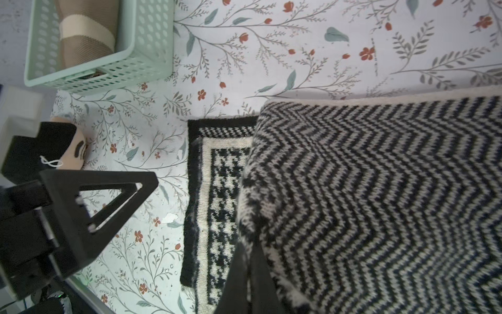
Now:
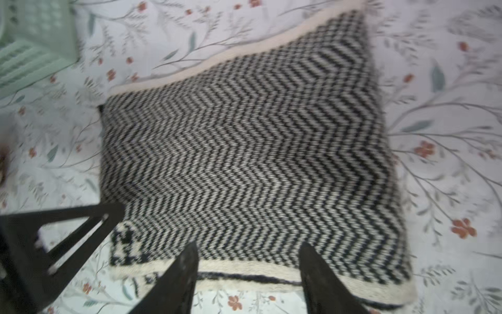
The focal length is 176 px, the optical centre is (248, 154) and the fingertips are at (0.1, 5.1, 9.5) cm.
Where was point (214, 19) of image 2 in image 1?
[318, 63]
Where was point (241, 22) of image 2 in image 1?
[347, 72]
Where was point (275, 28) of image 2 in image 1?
[386, 85]
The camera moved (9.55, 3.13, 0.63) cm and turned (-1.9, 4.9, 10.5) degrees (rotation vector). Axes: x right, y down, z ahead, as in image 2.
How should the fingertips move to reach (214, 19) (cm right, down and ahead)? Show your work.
Match in image 1: (318, 63)
Lens distortion: small
Corrected for the turn = (318, 63) rotated by (1.9, -4.9, -10.5) degrees = (284, 48)
Parallax in x = 284 - 214 = 70 px
Pixels from centre = 284 - 248 = 36 px
Depth = (focal length · move right - pixels from centre · move ahead) / parallax = (176 · 9.55 - 36 · 0.63) / 70 = (1680.8 - 22.68) / 70 = 1658.12 / 70 = 23.7 cm
Right of the camera ≈ -4.7 cm
Down from the camera ≈ -16.9 cm
Offset = (right, down, depth) - fingertips = (-4.7, -16.9, 23.7) - (0.1, 5.1, 9.5) = (-4.8, -22.0, 14.2) cm
Between the fingers? no
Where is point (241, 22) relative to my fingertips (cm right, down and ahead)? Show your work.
Match in image 1: (347, 72)
Lens distortion: small
Corrected for the turn = (347, 72) rotated by (1.9, -4.9, -10.5) degrees = (313, 53)
Parallax in x = 313 - 241 = 72 px
Pixels from centre = 313 - 248 = 65 px
Depth = (focal length · move right - pixels from centre · move ahead) / parallax = (176 · 9.55 - 65 · 0.63) / 72 = (1680.8 - 40.95) / 72 = 1639.85 / 72 = 22.8 cm
Right of the camera ≈ -1.0 cm
Down from the camera ≈ -15.9 cm
Offset = (right, down, depth) - fingertips = (-1.0, -15.9, 22.8) - (0.1, 5.1, 9.5) = (-1.1, -21.0, 13.3) cm
Between the fingers? no
